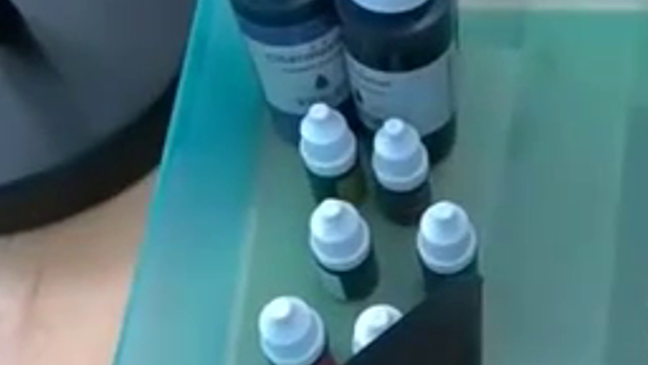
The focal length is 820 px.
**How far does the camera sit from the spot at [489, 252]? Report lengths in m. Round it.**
Roughly 0.28 m.

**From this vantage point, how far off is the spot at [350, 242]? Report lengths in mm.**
Somewhere near 250 mm.

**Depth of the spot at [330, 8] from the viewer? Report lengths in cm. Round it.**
26 cm.

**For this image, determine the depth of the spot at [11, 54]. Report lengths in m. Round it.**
Depth: 0.32 m.

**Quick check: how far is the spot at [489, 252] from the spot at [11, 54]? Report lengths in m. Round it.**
Best guess: 0.18 m.

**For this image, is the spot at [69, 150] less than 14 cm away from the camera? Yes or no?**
No.

